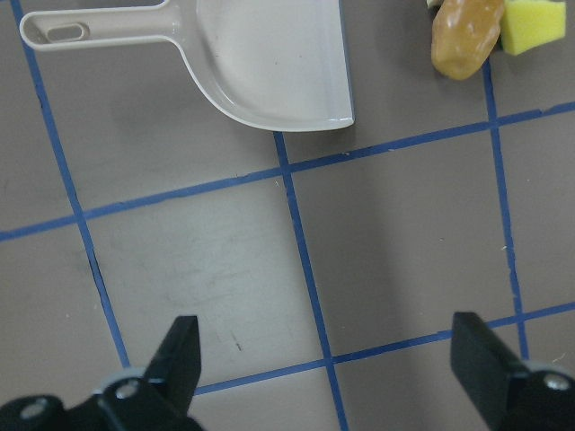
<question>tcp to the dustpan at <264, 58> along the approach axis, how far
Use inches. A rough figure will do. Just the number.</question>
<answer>13</answer>
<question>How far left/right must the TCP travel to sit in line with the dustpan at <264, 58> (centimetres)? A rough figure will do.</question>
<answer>left: 5</answer>
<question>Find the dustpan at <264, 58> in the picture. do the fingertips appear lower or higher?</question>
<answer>lower</answer>
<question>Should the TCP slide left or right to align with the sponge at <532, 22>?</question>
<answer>right</answer>
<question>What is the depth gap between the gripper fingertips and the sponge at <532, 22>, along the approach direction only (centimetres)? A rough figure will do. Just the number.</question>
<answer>31</answer>
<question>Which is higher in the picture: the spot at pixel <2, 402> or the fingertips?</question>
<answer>the fingertips</answer>
